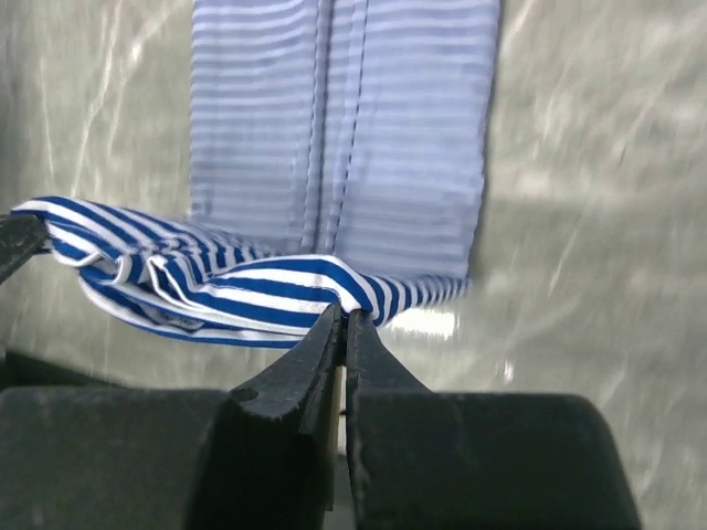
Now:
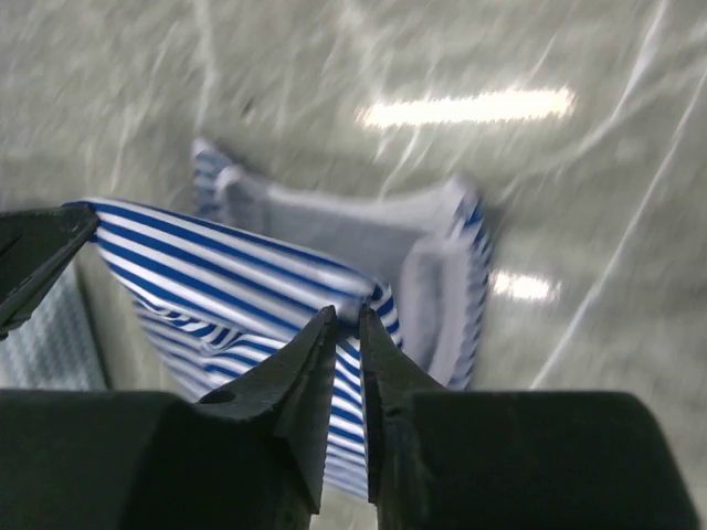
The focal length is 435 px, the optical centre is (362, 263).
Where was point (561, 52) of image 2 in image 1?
out of view
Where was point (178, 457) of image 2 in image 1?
on the gripper
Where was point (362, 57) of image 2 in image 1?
out of view
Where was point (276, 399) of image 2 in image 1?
on the gripper
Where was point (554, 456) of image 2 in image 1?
on the gripper
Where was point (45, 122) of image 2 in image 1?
out of view
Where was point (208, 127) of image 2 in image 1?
out of view
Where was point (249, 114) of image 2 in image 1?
out of view
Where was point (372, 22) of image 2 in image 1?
out of view
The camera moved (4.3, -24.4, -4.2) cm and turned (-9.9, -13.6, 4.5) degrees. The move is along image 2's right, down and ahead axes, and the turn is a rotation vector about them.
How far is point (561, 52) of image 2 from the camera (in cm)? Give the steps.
In image 1: out of view, so can't triangulate
Depth by eye ≈ 16.0 cm
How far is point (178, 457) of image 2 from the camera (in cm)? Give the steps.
In image 1: it moves with the camera, so can't triangulate
Depth by eye ≈ 3.7 cm
